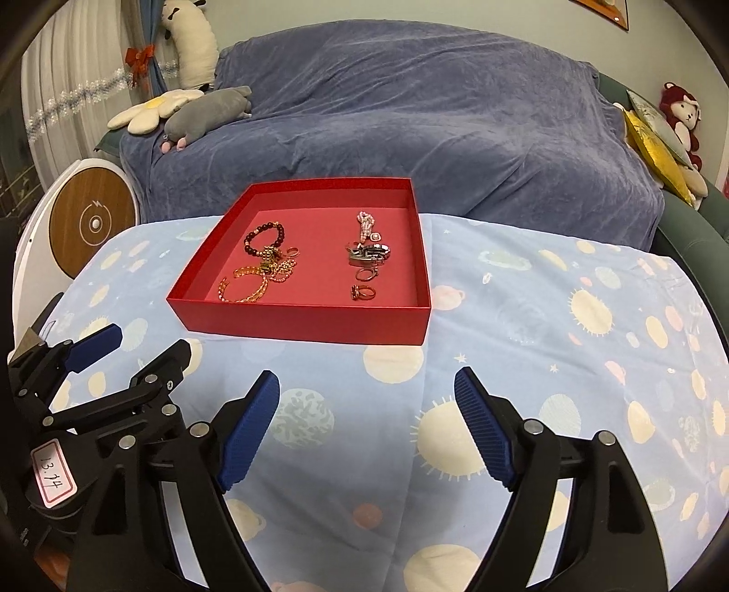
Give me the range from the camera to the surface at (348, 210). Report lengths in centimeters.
Around 39.7 cm.
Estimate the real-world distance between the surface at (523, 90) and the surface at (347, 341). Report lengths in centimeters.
My estimate is 130.5 cm.
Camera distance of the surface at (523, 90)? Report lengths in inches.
Roughly 32.4 in from the viewpoint.
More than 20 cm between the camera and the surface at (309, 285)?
yes
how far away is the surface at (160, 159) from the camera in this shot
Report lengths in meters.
The camera is 0.829 m from the surface at (160, 159).
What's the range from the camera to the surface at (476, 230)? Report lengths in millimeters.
347 mm or so.
